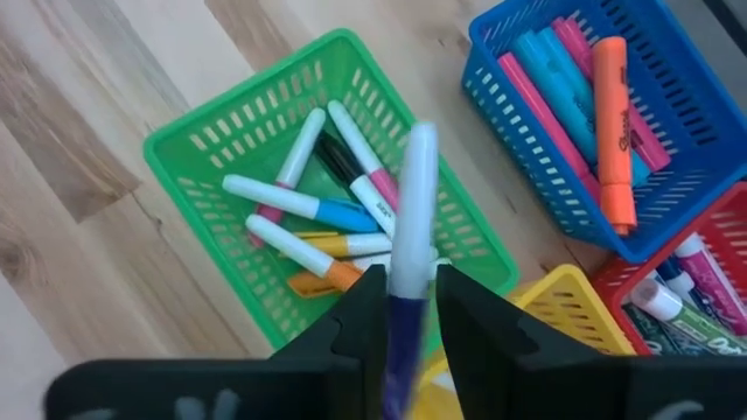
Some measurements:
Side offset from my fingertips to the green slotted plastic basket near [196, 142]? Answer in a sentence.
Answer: Centering the tool tip on the green slotted plastic basket near [196, 142] calls for a sideways translation of 0.097 m left.
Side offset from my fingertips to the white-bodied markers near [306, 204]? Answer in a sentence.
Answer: Centering the tool tip on the white-bodied markers near [306, 204] calls for a sideways translation of 0.048 m left.
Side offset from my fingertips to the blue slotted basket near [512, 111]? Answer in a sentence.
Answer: Centering the tool tip on the blue slotted basket near [512, 111] calls for a sideways translation of 0.066 m right.
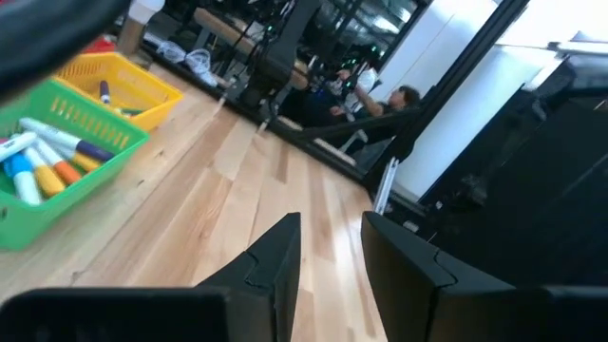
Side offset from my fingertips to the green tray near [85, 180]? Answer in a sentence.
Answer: Centering the tool tip on the green tray near [85, 180] calls for a sideways translation of 0.172 m left.
